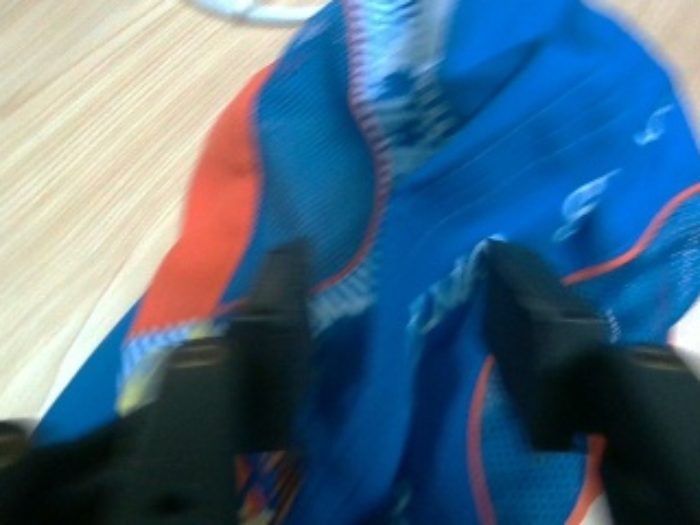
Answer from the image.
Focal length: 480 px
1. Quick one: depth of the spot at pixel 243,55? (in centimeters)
21.5cm.
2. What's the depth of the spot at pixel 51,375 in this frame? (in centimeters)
16.5cm.
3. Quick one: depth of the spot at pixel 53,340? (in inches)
6.7in.
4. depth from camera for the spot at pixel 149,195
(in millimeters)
190mm.
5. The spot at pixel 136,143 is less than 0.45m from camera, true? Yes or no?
Yes.
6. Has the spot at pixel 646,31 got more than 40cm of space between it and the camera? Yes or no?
No.
